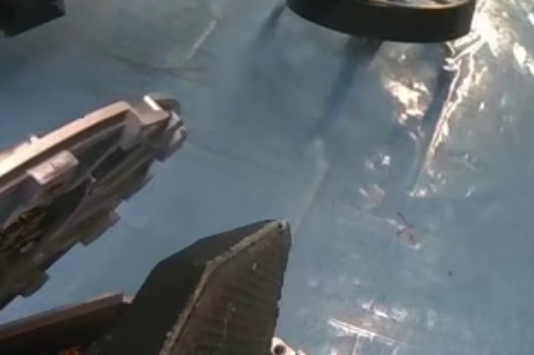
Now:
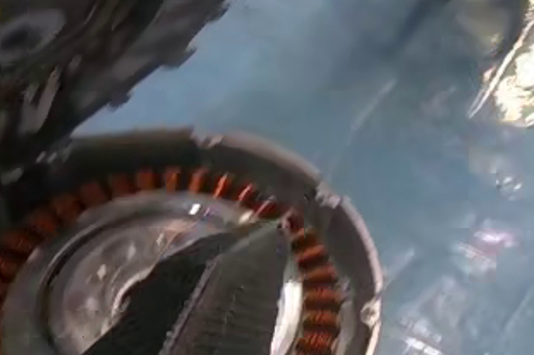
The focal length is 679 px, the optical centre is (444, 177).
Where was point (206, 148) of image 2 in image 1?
hidden
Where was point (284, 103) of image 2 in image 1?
[212, 211]
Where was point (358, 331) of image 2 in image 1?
out of view
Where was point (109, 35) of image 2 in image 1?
[22, 246]
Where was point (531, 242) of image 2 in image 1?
[489, 330]
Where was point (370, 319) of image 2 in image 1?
out of view
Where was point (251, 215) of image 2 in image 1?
out of view
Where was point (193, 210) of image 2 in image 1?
out of view
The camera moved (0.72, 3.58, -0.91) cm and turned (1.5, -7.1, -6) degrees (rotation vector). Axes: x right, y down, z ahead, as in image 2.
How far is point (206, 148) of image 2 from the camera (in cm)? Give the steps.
In image 1: hidden, so can't triangulate
Estimated depth ≈ 16.4 cm
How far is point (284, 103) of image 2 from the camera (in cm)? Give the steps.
In image 1: (212, 211)
Lens distortion: small
With the camera's turn undone = (212, 211) rotated by (-1.5, 7.1, 6) degrees = (299, 208)
Shift in y = 208 − 103 = 105 px
Pixels from centre = 208 − 177 = 31 px
Depth = (focal length × move down − pixels from centre × move ahead) ÷ shift = (679 × 3.58 − 31 × (-0.91)) ÷ 105 = (2430.82 − (-28.21)) ÷ 105 = 2459.03 ÷ 105 = 23.4 cm
